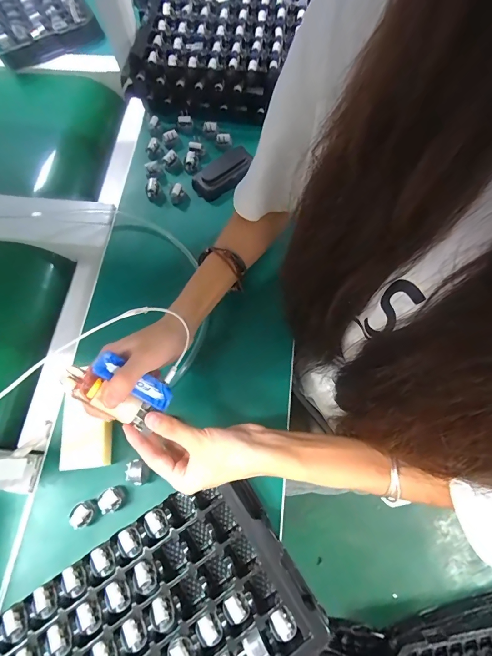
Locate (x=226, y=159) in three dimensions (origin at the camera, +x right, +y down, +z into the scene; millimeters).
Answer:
(-31, -269, 539)

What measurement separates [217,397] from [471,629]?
96.4cm

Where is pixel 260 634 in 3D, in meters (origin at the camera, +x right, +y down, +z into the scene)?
(0.014, 0.304, 0.334)

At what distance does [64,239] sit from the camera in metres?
0.529

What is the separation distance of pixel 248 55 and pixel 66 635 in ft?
2.628

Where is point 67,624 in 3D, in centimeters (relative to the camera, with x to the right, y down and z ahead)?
(-18.2, 30.1, 34.1)

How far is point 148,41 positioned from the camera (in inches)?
21.87

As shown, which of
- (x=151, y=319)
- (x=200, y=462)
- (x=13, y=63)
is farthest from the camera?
(x=13, y=63)

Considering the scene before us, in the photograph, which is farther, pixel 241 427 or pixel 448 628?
pixel 448 628

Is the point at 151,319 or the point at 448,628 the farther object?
the point at 448,628

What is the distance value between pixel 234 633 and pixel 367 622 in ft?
2.777

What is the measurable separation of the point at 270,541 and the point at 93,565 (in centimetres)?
19.1

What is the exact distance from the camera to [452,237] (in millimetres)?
197

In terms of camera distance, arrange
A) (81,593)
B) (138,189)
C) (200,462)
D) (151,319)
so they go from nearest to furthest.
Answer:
1. (200,462)
2. (81,593)
3. (151,319)
4. (138,189)

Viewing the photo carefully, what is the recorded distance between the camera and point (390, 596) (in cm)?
95.6

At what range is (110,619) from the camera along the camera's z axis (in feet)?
1.117

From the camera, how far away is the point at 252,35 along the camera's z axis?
56.0 centimetres

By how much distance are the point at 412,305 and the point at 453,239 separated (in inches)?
2.37

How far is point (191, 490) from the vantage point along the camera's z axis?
31.4cm

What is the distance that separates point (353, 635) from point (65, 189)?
1312mm

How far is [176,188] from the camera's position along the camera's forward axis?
0.532 meters

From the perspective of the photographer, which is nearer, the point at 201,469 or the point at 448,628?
the point at 201,469

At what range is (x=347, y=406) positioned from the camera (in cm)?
37.0
